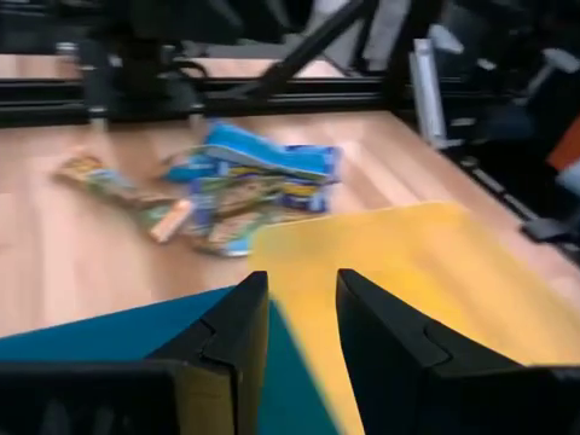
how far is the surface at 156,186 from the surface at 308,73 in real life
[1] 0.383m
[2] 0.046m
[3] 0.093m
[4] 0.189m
[1] 0.383m
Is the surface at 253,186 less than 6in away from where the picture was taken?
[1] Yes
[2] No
[2] No
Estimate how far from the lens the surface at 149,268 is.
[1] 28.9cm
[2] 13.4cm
[1] 28.9cm
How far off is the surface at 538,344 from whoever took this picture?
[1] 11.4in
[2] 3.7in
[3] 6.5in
[1] 11.4in
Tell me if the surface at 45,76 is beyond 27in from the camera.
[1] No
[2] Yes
[1] No
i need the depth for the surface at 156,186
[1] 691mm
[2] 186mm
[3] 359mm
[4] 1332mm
[3] 359mm
